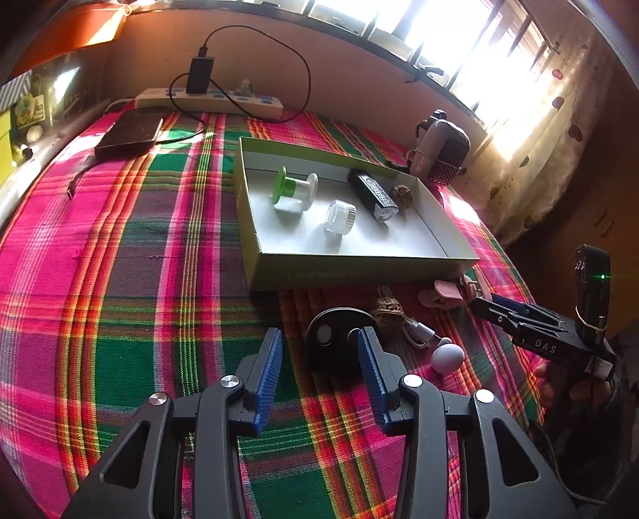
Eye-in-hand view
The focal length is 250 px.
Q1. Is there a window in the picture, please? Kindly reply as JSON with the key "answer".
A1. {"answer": "yes"}

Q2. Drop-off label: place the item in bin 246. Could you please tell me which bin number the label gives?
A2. Bin 246

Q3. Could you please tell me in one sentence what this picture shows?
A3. A robot gripper's view of a table with a plaid cloth, holding a shallow open box with a few small items in it and various cables and gadgets around it.

Q4. Quick one: depth of the black round disc at pixel (336, 351)? (in inches)
A4. about 5.0 inches

Q5. How far away from the viewer does the power strip at pixel (207, 102) sit? (in inches)
A5. about 11.5 inches

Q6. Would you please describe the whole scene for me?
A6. A table covered with a colourful plaid cloth stands near a bright barred window with a patterned curtain beside it. Various small objects and electronic items are spread over the table, some of them inside a shallow open box. Black gripper jaws with blue pads reach in from the bottom, and another device is being held by a hand at the right.

Q7. What's the camera depth reading for pixel (473, 158)? (in inches)
A7. about 26.3 inches

Q8. How far is the open box at pixel (360, 262) away from the brown ball at pixel (401, 194)? (in inches)
A8. about 6.5 inches

